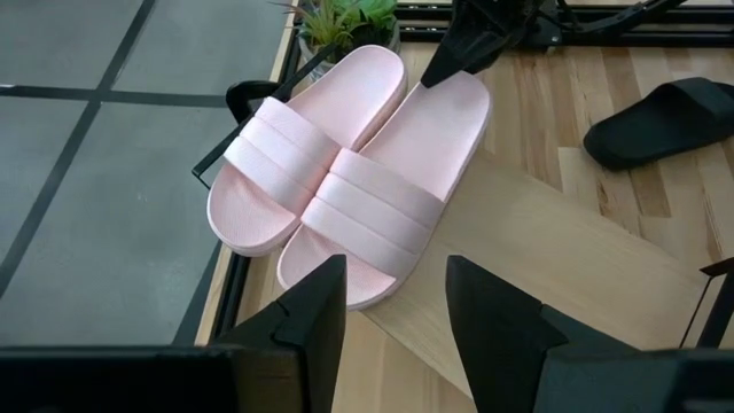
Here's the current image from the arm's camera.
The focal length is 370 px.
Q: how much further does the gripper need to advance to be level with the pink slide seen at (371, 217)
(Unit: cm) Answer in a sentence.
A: Along where the gripper points, the separation between its tips and the pink slide seen at (371, 217) is 16.3 cm.
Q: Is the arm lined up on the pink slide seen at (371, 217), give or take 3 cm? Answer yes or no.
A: no
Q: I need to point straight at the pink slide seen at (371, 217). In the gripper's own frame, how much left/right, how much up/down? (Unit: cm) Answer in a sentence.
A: The alignment correction needed for the pink slide seen at (371, 217) in the gripper frame is 1.0 cm left and 4.5 cm down.
